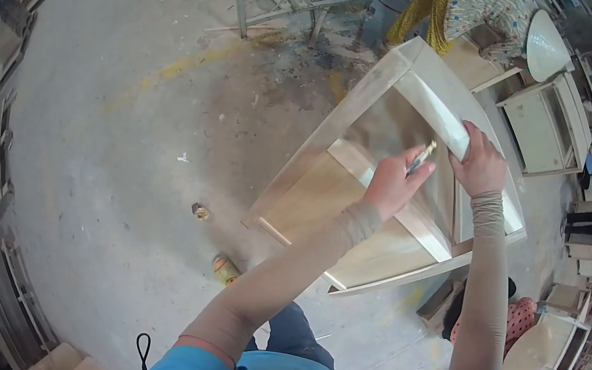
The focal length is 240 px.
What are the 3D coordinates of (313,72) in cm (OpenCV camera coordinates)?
(9.3, -67.9, 135.3)

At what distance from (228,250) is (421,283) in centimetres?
119.4

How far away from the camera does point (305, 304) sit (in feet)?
4.101

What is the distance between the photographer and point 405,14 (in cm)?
107.0

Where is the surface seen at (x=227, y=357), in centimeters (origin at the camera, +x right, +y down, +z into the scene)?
(-7.4, 17.3, 19.5)

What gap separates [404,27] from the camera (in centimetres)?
119.7

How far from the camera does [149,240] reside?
1.169 metres

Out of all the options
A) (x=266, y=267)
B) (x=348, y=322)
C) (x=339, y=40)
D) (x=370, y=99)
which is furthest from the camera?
(x=339, y=40)

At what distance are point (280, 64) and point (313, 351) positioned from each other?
1396 millimetres

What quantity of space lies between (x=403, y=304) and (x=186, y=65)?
1.980 metres

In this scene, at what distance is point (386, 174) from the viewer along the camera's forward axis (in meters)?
0.302

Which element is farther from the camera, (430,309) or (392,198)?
(430,309)

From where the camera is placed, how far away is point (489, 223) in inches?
10.97

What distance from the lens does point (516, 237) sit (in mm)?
328

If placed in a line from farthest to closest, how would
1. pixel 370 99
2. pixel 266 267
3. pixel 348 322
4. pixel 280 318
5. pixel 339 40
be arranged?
pixel 339 40, pixel 348 322, pixel 280 318, pixel 370 99, pixel 266 267

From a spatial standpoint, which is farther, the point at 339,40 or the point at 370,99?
the point at 339,40

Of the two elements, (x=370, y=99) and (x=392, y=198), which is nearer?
(x=392, y=198)

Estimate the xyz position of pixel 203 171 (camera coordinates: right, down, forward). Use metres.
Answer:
(-0.484, -0.075, 1.211)

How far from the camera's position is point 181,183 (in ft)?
3.931

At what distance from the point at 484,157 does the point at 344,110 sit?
0.799ft

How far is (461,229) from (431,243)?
155 mm

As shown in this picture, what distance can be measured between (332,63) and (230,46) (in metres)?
0.638

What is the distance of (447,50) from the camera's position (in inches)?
38.47
